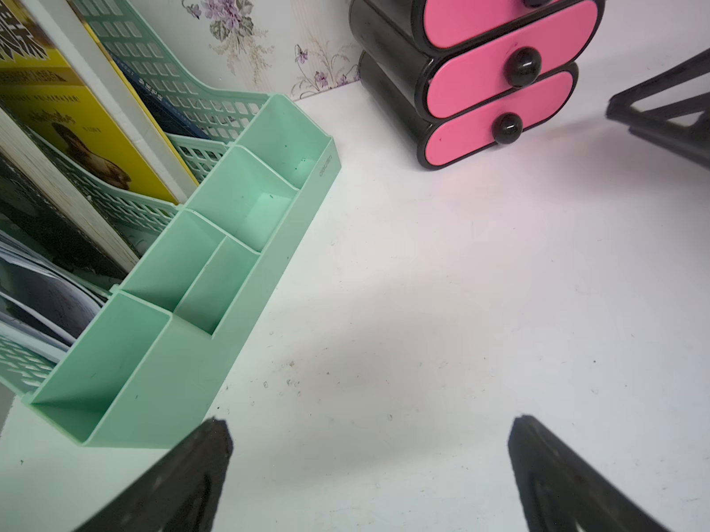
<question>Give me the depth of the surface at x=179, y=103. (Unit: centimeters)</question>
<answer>40.5</answer>
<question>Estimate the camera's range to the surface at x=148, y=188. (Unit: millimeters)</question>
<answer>351</answer>
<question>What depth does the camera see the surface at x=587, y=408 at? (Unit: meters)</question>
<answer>0.208</answer>
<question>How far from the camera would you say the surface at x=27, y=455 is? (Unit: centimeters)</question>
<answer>28.6</answer>
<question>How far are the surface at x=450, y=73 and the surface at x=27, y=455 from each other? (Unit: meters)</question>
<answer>0.493</answer>
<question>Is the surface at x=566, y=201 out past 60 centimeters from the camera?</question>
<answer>No</answer>
